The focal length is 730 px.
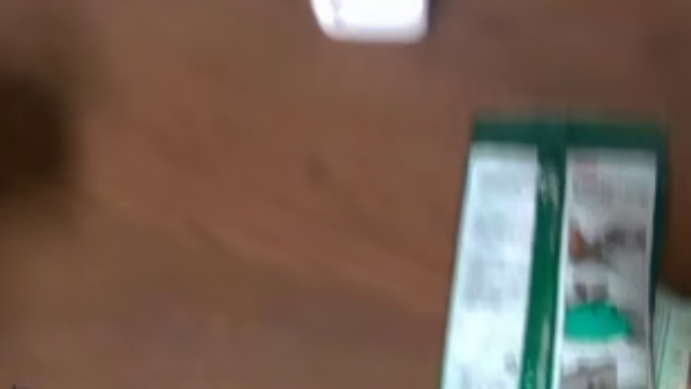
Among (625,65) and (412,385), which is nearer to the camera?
(412,385)

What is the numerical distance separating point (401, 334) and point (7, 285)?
280 mm

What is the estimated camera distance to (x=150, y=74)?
0.60 metres

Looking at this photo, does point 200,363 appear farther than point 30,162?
No

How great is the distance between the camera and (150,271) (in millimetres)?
524

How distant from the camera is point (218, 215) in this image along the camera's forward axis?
538mm

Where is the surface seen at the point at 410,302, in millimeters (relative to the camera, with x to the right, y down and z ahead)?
(45, 74, 497)

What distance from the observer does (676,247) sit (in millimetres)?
494

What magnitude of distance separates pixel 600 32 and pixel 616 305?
24.5 centimetres

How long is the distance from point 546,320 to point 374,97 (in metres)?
0.22

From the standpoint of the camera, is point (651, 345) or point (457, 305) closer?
point (651, 345)

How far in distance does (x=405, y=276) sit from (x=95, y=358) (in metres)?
0.22

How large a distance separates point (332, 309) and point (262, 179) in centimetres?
11.4

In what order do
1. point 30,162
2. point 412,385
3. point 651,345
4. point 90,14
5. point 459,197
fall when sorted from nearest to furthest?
point 651,345 → point 412,385 → point 459,197 → point 30,162 → point 90,14

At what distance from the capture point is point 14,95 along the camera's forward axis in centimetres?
60.1

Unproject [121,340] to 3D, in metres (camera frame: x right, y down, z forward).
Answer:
(-0.150, 0.099, 0.505)

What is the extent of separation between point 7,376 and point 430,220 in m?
0.30

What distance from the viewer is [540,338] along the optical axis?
0.45 meters

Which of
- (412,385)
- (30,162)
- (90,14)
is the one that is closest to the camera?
(412,385)

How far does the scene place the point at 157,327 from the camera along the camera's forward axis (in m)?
0.51

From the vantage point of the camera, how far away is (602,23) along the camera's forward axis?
579 millimetres

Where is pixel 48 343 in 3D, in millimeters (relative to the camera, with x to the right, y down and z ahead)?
(-200, 101, 509)

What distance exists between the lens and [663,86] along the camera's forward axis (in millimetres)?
549
